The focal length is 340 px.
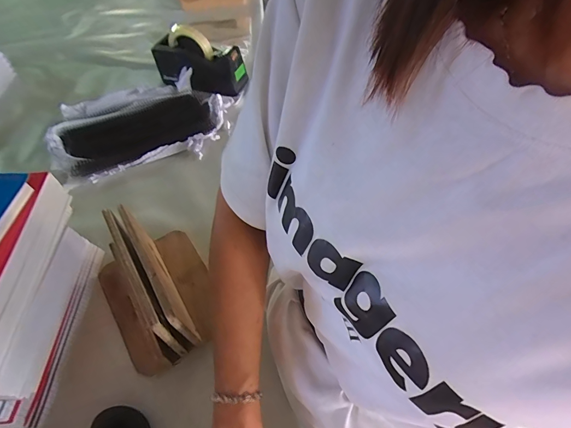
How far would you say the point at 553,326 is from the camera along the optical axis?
5.93 inches

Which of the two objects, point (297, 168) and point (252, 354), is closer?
point (297, 168)

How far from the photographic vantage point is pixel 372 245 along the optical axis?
0.209 metres

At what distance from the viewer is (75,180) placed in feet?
2.116

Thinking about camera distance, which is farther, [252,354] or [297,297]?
[297,297]

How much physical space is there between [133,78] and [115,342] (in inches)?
25.58

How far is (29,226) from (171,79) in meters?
0.546

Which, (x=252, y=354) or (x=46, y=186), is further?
(x=46, y=186)

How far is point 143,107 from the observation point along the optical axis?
75.5cm

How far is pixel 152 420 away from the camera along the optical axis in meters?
0.411

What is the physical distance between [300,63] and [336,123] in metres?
0.046

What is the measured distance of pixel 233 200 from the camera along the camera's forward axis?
1.067 feet

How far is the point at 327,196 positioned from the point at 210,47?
2.161 ft

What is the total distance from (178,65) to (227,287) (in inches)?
23.37

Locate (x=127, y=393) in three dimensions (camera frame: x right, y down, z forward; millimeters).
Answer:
(-191, 218, 424)

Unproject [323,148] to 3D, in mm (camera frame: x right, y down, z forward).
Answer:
(25, -44, 226)

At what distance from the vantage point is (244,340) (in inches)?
13.65

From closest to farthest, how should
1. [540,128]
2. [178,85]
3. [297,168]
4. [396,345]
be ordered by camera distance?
[540,128], [396,345], [297,168], [178,85]

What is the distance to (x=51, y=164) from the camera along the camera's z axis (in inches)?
26.17

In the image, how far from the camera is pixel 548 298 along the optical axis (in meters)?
0.151

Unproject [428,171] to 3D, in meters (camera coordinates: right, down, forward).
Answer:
(0.075, -0.023, 0.177)

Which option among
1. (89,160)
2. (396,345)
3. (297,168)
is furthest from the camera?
(89,160)

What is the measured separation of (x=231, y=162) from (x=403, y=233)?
187mm
